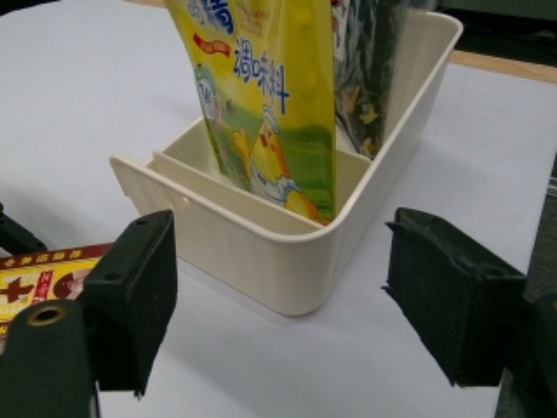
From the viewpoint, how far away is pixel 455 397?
0.194 metres

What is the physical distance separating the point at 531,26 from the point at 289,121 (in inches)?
85.71

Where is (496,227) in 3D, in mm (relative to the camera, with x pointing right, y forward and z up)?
(151, 273, -13)

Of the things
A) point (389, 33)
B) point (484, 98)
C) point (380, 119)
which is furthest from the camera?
point (484, 98)

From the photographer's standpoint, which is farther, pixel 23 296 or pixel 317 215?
pixel 23 296

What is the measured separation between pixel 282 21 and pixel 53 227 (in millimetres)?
243

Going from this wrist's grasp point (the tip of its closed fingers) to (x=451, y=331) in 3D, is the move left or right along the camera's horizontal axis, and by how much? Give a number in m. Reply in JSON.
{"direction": "right", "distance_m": 0.033}

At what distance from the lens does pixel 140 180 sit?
18.9cm

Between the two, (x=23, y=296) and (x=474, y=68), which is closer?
(x=23, y=296)

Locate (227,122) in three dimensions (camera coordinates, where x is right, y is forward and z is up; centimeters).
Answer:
(-2.9, 21.0, 4.8)

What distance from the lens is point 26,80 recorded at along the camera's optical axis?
436 millimetres

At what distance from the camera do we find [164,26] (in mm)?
523

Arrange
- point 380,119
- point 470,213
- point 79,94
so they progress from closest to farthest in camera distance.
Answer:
point 380,119 < point 470,213 < point 79,94

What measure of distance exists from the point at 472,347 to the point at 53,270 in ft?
0.757

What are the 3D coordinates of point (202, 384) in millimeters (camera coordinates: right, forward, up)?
(-41, 200, -94)

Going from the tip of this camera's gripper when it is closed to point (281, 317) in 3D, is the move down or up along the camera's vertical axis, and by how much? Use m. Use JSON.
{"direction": "down", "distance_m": 0.058}

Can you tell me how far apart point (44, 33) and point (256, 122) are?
0.525 meters

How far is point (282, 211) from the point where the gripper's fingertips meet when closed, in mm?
83

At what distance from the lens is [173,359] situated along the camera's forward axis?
0.687 ft

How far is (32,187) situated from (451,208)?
0.339 m

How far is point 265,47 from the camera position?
155 millimetres

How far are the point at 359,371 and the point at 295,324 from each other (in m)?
0.042

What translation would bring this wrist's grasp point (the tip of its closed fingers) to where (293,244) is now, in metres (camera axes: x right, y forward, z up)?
(0.005, 0.038, -0.008)

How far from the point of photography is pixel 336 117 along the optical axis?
9.59 inches

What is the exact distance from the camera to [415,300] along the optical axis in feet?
0.288

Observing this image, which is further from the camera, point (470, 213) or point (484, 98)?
point (484, 98)

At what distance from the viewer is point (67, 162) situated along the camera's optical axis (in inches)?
12.96
